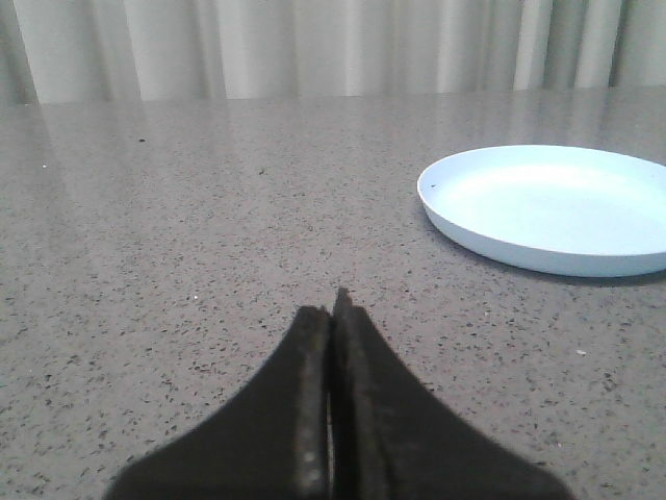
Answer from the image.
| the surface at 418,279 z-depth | 28.6cm. |
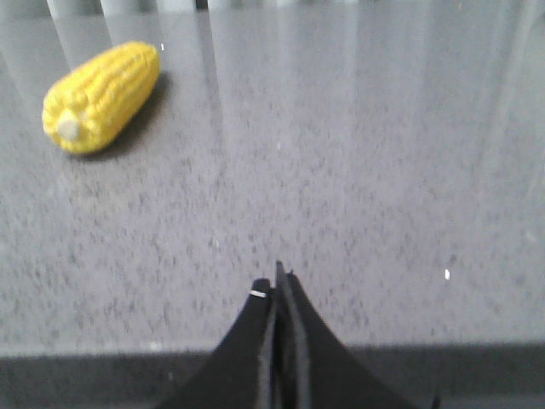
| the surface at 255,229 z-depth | 22.5cm. |
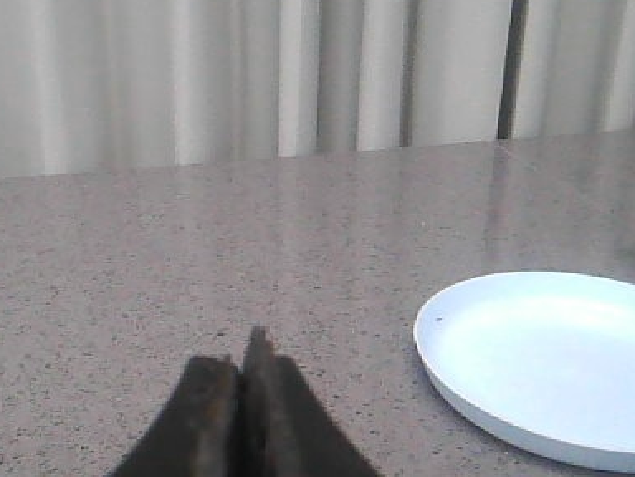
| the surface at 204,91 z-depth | 80.1cm. |
